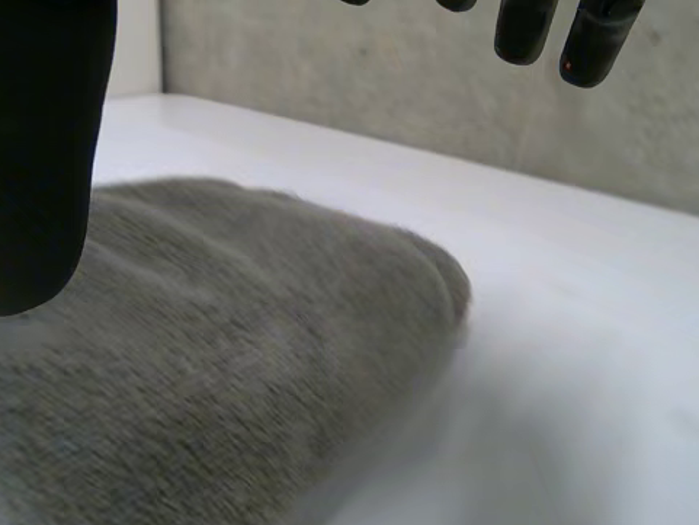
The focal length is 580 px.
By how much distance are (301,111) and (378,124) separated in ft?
0.40

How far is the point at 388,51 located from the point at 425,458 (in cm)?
53.8

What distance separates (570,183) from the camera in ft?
1.95

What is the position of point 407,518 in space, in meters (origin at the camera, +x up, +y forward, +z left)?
(-0.088, 0.203, -0.020)

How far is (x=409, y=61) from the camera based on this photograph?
64.7 centimetres

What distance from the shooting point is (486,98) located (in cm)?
61.2

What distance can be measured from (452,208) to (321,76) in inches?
12.62

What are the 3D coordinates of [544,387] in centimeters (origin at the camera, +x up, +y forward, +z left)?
(-5.8, 27.4, -9.1)

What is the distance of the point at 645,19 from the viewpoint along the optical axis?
0.51 metres

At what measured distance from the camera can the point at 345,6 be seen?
2.192ft

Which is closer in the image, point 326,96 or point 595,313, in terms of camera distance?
point 595,313

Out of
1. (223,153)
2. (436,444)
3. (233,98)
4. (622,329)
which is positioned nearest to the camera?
(436,444)

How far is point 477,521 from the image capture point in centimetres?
20.4

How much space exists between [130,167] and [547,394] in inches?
16.09

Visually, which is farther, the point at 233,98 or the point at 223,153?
the point at 233,98

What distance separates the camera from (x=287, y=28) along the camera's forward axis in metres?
0.73

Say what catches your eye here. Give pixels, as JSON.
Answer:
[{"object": "towel", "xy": [169, 362]}]

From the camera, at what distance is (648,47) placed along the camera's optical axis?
51.3 cm
